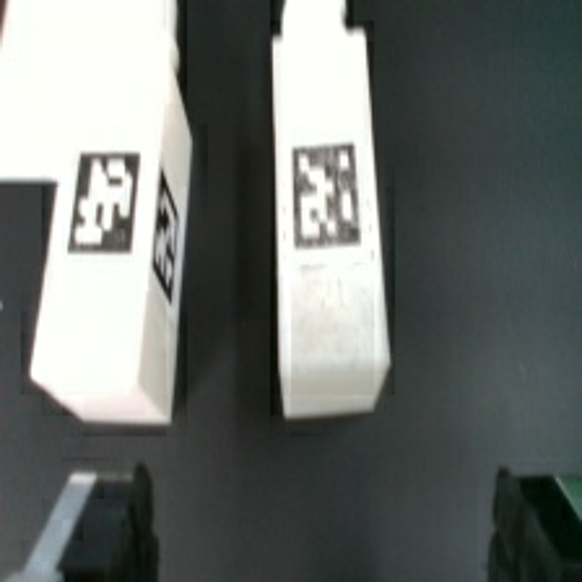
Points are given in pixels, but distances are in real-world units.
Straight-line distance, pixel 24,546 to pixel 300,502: 3.4 inches.
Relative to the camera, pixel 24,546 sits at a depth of 5.0 inches.
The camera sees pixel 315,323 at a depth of 4.4 inches.
